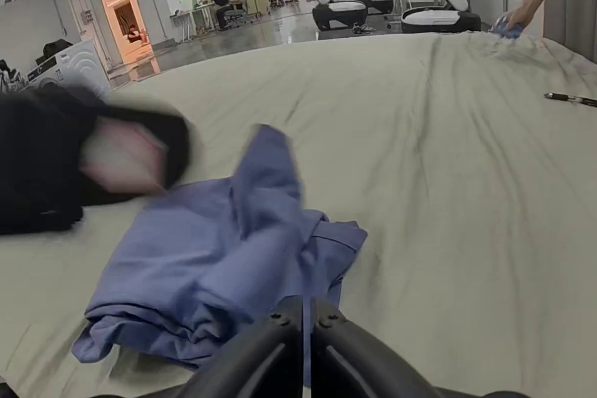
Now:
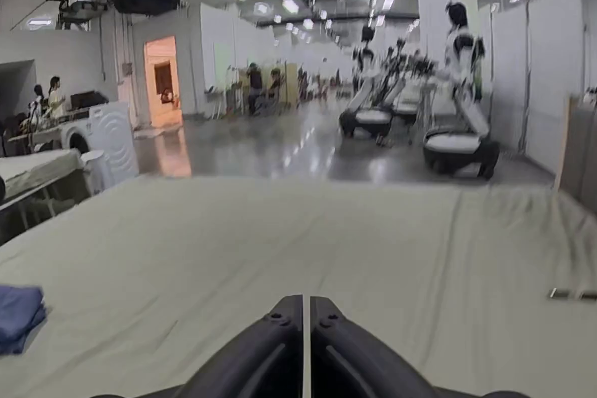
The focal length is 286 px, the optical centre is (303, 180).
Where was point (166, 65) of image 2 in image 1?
[126, 3]
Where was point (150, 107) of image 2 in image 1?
[118, 46]
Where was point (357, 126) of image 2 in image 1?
[331, 18]
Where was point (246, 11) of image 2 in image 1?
out of view
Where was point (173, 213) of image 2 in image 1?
[146, 98]
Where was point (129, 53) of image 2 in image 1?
[85, 1]
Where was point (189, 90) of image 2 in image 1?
[154, 21]
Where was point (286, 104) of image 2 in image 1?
[256, 13]
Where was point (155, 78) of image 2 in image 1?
[117, 19]
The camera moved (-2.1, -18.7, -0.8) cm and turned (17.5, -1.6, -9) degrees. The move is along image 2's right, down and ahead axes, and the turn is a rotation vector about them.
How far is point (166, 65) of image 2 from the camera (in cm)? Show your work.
Match in image 1: (126, 3)
Lens distortion: too large to triangulate
Estimated depth ≈ 704.5 cm
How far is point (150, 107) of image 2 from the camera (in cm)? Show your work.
Match in image 1: (118, 46)
Lens distortion: too large to triangulate
Estimated depth ≈ 716.7 cm
